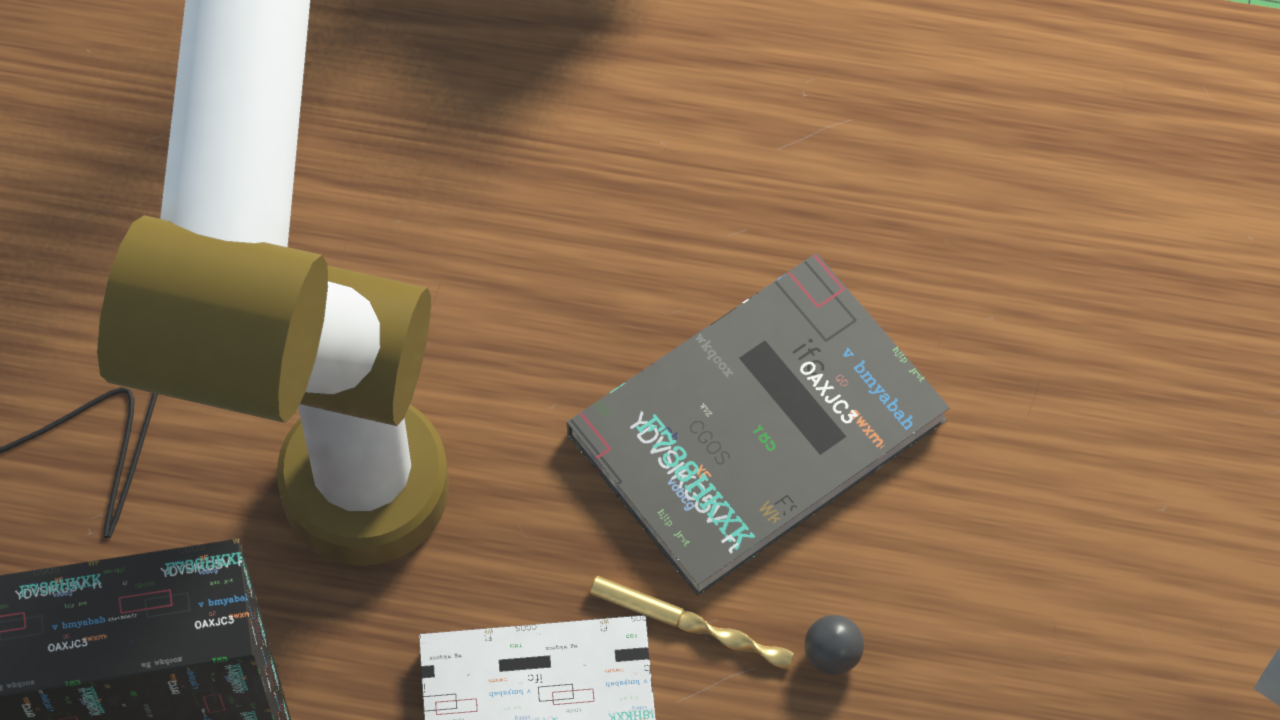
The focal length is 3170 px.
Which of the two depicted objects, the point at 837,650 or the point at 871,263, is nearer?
the point at 837,650

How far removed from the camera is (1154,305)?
182.7 cm

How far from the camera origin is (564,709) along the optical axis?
5.589ft

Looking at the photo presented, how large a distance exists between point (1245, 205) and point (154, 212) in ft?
2.091

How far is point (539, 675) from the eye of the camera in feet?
5.615

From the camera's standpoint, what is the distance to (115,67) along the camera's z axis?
188.8 cm

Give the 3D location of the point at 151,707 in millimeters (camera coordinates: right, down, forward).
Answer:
(-224, 159, 1452)

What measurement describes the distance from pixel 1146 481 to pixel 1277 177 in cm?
21.4

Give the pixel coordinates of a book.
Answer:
(757, 423)

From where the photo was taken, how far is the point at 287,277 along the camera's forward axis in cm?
128.7

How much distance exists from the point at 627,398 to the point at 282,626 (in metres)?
0.230

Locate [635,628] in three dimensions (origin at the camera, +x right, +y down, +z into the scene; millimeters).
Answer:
(-2, 146, 1723)

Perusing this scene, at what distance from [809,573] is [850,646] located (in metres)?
0.064

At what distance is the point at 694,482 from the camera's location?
1.758m

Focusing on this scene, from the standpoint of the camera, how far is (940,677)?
1.730 m

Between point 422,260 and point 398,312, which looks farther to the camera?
point 422,260

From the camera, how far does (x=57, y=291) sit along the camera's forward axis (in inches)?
71.83

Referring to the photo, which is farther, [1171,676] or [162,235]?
[1171,676]
